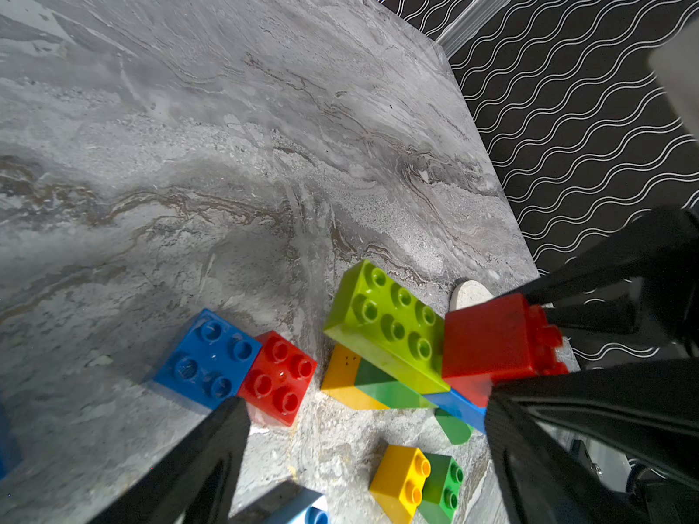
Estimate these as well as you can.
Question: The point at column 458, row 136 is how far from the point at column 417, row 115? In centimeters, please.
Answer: Roughly 13.1 cm

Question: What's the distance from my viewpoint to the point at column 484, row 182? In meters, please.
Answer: Roughly 0.527 m

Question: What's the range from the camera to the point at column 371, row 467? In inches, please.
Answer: Roughly 8.3 in

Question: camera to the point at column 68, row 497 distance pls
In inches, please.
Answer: Roughly 5.0 in

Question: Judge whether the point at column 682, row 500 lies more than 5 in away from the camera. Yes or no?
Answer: Yes

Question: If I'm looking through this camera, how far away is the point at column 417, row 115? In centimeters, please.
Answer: Roughly 43.5 cm

